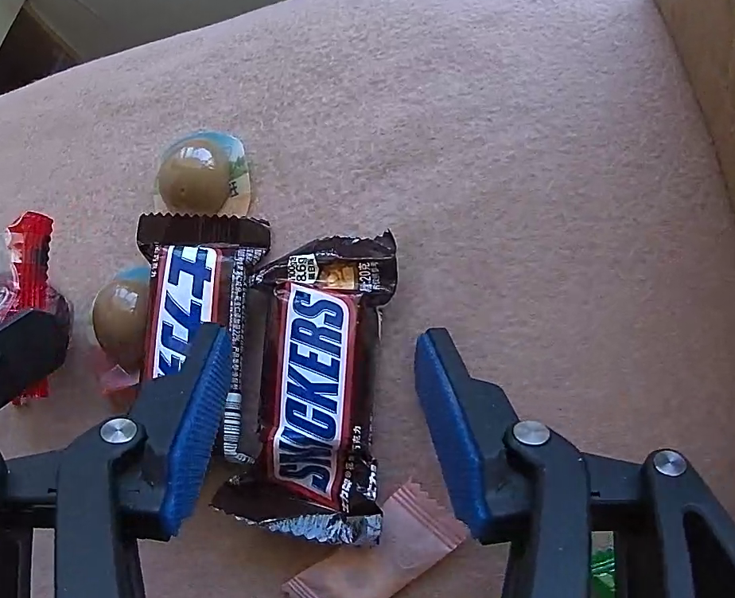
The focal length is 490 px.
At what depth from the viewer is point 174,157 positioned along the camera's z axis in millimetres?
150

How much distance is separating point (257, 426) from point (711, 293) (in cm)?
12.8

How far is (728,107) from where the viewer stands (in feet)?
0.331

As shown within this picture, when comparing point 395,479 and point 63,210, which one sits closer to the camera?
point 395,479

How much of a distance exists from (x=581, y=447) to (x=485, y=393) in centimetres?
4.2

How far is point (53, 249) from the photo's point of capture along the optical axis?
171mm

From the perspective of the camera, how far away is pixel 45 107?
197mm

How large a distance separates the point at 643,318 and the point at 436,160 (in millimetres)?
77

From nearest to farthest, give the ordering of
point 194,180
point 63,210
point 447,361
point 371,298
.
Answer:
1. point 447,361
2. point 371,298
3. point 194,180
4. point 63,210

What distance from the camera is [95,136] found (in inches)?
7.14

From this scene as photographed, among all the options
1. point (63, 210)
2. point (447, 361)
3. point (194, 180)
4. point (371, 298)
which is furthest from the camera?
point (63, 210)

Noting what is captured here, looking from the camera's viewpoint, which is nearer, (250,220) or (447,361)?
(447,361)

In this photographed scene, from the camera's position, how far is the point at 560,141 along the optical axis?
0.135 meters

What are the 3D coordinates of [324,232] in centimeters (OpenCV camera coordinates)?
(-1.3, -2.0, 14.5)

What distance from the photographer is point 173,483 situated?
0.242ft

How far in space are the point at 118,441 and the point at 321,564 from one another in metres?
0.070

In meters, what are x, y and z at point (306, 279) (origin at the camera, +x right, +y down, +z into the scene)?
(-0.016, -0.005, 0.132)

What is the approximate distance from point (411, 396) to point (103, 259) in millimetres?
121

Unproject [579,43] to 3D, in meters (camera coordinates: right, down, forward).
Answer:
(0.076, -0.084, 0.141)

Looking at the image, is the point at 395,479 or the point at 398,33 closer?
the point at 395,479

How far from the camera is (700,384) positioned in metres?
0.111

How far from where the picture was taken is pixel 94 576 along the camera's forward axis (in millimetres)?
49

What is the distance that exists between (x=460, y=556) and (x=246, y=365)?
7.7 centimetres
